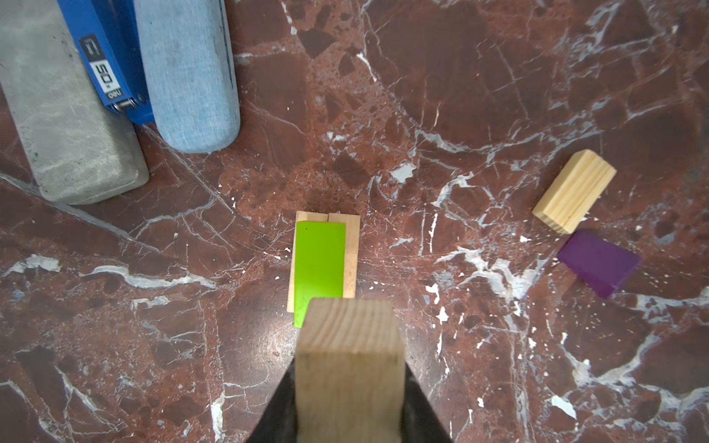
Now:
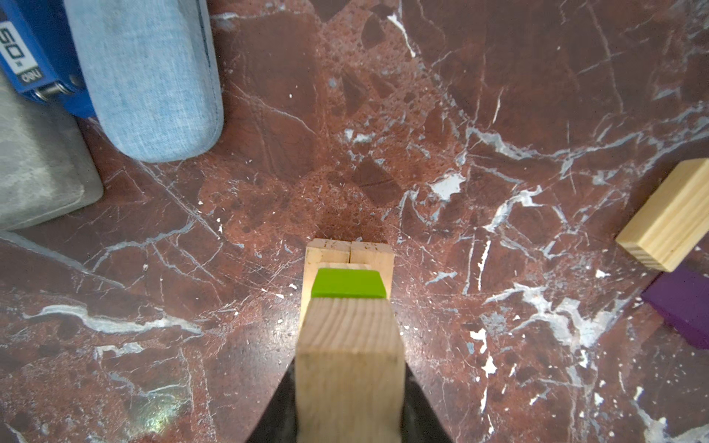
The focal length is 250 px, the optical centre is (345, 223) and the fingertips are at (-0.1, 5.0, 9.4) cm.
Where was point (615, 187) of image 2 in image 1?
[528, 173]
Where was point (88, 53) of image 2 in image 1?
[154, 79]
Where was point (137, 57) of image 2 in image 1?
[186, 81]
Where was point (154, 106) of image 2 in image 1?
[195, 113]
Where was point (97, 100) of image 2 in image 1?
[157, 110]
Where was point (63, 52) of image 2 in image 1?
[136, 80]
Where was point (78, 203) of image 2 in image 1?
[132, 184]
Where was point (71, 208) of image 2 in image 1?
[126, 188]
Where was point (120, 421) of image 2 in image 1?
[147, 363]
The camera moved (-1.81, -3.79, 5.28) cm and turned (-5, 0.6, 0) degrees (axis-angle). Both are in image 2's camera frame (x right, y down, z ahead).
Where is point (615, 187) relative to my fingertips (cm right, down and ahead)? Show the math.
In image 1: (528, 173)
Lens distortion: small
With the camera's turn undone = (528, 173) rotated by (5, -0.6, 0) degrees = (528, 150)
Disparity in x = 528 - 615 = -87 px
Pixels from centre = 528 - 345 = 183 px
Depth = (focal length * move right - pixels from centre * move ahead) / disparity = (250 * (-1.81) - 183 * 5.28) / (-87) = (-452.5 - 966.24) / (-87) = -1418.74 / (-87) = 16.3 cm
Right of the camera ≈ 17.7 cm
Down from the camera ≈ -2.2 cm
Offset = (right, down, depth) - fingertips = (17.7, -2.2, 16.3) - (-0.1, 5.0, 9.4) = (17.8, -7.2, 6.9) cm
Between the fingers? no
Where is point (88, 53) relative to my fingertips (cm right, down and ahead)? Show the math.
In image 1: (154, 79)
Lens distortion: small
With the camera's turn undone = (154, 79) rotated by (5, -0.6, 0) degrees = (139, 47)
Disparity in x = 139 - 88 = 51 px
Pixels from centre = 139 - 345 = -206 px
Depth = (focal length * move right - pixels from centre * move ahead) / disparity = (250 * (-1.81) - (-206) * 5.28) / 51 = (-452.5 - (-1087.68)) / 51 = 635.18 / 51 = 12.5 cm
Right of the camera ≈ -12.8 cm
Down from the camera ≈ -8.0 cm
Offset = (right, down, depth) - fingertips = (-12.8, -8.0, 12.5) - (-0.1, 5.0, 9.4) = (-12.7, -13.0, 3.1) cm
Between the fingers? no
